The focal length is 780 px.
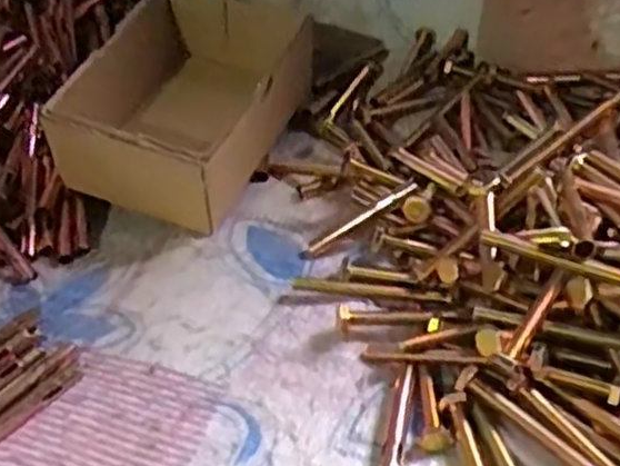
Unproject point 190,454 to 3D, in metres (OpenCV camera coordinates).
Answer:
(-0.067, 0.124, 0.433)

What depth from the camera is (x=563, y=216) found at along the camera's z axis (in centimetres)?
45.1

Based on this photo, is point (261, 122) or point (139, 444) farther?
point (261, 122)

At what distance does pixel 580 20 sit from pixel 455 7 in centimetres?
13.4

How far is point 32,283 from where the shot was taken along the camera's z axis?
0.545m

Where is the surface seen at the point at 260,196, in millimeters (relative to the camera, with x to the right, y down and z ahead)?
(-37, -28, 594)

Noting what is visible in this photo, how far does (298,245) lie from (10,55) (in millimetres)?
303

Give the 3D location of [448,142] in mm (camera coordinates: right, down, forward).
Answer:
(104, -68, 598)

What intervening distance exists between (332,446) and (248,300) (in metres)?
0.123

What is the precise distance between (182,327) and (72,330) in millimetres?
72

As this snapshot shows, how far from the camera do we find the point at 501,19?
656mm

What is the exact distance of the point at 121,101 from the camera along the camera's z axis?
0.611 meters

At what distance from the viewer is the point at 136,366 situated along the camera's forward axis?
0.478 metres

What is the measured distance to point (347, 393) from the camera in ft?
1.496

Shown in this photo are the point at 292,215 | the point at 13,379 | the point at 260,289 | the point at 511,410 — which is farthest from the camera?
the point at 292,215

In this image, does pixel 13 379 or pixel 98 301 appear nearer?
pixel 13 379

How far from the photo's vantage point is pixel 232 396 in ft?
1.504

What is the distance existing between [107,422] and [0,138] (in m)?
0.280

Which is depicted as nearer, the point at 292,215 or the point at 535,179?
the point at 535,179

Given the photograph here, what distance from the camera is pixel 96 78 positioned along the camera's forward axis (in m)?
0.575

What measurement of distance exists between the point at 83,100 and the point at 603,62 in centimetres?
40.2

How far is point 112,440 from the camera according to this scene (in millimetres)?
439

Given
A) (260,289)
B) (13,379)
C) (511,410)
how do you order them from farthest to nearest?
(260,289) → (13,379) → (511,410)
